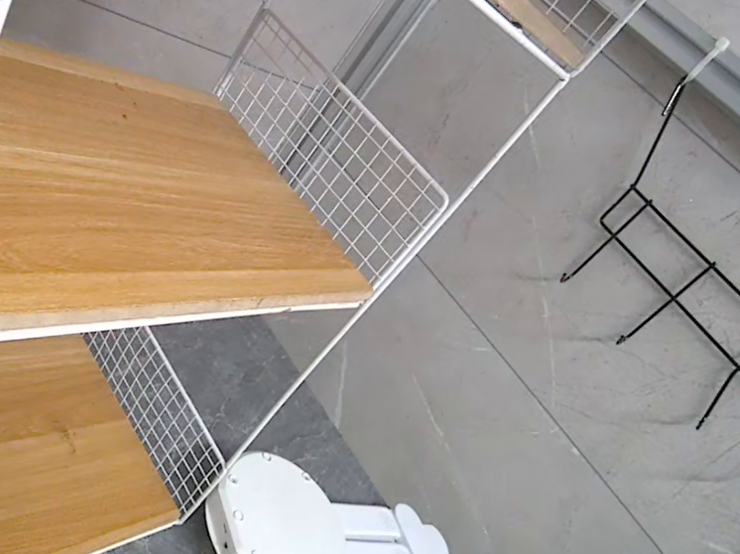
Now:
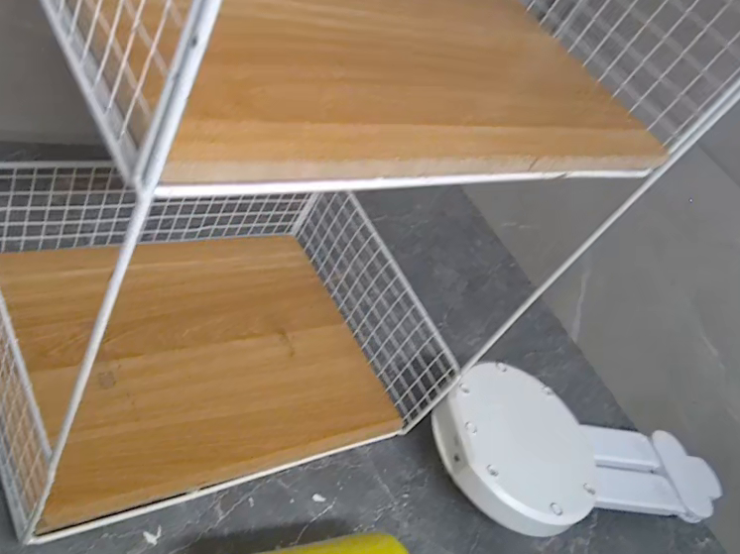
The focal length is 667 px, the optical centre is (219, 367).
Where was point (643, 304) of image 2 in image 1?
[387, 393]
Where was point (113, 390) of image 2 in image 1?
out of view
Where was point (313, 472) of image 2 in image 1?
out of view
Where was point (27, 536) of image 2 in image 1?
out of view
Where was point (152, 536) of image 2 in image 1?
out of view
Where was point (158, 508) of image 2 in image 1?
out of view
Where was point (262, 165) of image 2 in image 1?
[1, 316]
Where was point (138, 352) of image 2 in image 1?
out of view
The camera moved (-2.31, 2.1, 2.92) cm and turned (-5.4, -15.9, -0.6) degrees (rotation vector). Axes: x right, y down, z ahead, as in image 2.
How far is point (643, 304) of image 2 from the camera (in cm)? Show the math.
Same point in image 1: (387, 393)
Lens distortion: small
Without the rotation = (387, 393) rotated by (5.4, 15.9, 0.6) degrees = (605, 332)
Disparity in x = 605 − 643 = -38 px
Pixels from centre = 605 − 219 = 386 px
Depth = (focal length × move right − pixels from centre × move ahead) ÷ disparity = (667 × (-2.31) − 386 × 2.92) ÷ (-38) = (-1540.77 − 1127.12) ÷ (-38) = -2667.89 ÷ (-38) = 70.2 cm
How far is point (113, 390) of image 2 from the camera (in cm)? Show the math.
Same point in image 1: out of view, so can't triangulate
Depth by eye ≈ 43.2 cm
